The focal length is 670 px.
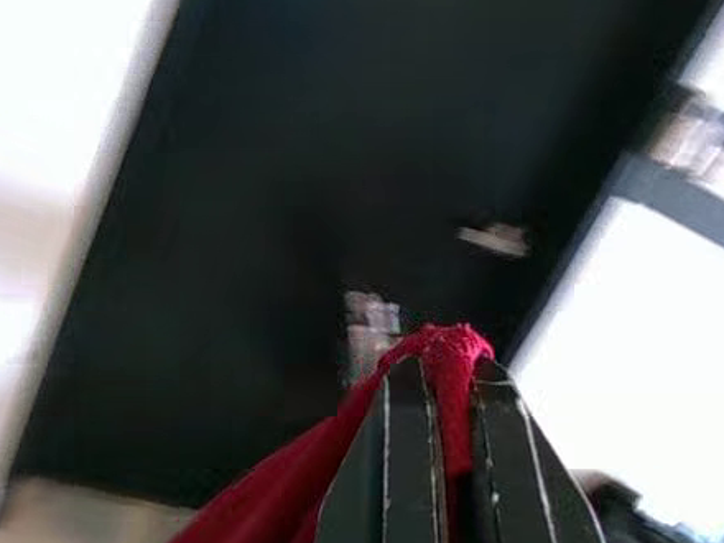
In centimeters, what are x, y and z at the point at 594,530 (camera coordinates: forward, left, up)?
(7.0, -2.5, -2.8)

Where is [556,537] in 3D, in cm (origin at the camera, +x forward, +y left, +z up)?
(6.9, -2.1, -2.8)

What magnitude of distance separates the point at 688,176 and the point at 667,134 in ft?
0.302

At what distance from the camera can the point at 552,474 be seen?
76 mm

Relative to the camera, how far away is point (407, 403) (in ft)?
0.277

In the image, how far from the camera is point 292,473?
116 mm

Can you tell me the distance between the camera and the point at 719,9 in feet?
3.529

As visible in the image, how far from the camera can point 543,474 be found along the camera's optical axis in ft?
0.250

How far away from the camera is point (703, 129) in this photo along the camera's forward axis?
3.733ft

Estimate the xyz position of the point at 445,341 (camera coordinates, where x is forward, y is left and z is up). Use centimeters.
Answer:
(9.4, -1.2, -1.0)

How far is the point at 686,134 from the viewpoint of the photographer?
113.7 centimetres

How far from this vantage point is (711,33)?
3.554 ft

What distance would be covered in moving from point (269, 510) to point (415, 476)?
1.86 inches

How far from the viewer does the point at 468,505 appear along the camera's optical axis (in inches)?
3.05
